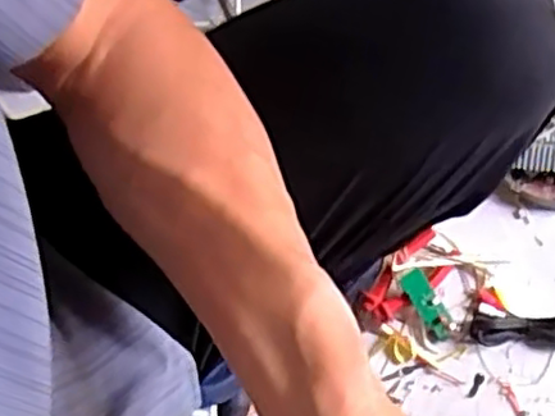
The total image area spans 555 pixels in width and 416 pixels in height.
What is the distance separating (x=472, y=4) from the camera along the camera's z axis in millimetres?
403

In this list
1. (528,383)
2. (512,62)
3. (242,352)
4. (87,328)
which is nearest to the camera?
(242,352)

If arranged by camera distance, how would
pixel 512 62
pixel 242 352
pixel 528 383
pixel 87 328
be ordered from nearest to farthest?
pixel 242 352 < pixel 512 62 < pixel 87 328 < pixel 528 383

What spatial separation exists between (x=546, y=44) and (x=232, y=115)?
163 millimetres

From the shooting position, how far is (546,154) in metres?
0.842

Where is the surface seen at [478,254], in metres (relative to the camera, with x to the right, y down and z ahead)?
(0.214, 0.049, 0.829)

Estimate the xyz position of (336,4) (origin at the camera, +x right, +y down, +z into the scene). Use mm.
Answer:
(33, -112, 435)

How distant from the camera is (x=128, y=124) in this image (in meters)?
0.373

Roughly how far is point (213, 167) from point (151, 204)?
0.034m

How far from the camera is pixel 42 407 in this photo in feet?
1.124

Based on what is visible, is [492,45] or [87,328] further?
[87,328]

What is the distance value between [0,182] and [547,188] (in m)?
0.660

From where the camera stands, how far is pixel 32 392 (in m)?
0.339

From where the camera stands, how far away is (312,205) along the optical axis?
42.6cm

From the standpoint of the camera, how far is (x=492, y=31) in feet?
1.307

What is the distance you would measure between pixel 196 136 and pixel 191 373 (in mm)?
173

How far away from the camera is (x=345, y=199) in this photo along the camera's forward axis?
41.6cm

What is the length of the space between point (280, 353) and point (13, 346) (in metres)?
0.107

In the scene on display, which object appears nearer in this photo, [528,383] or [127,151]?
[127,151]

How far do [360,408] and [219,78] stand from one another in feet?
0.562

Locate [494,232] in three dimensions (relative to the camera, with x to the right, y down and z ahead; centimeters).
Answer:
(23.4, 2.6, 84.1)

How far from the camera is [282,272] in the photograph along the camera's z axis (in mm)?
335
